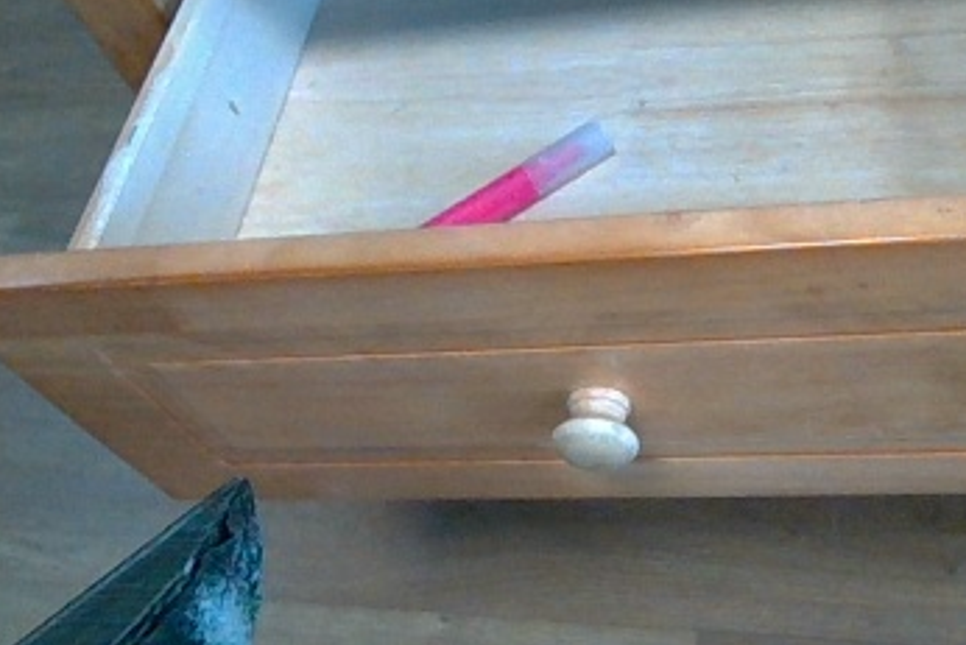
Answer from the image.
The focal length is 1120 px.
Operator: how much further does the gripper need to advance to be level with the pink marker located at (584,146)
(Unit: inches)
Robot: That'd be 12.6 inches.
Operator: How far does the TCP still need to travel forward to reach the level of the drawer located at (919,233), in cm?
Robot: Roughly 15.0 centimeters.
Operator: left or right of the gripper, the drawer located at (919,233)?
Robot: Confirmed: right.
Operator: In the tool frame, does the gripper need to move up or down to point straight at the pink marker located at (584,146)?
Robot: It's down in the gripper's frame.
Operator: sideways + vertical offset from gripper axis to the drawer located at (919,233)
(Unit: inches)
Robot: You'd move 2.6 inches right and 2.1 inches down.
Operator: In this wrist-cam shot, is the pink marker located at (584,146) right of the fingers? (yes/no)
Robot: No
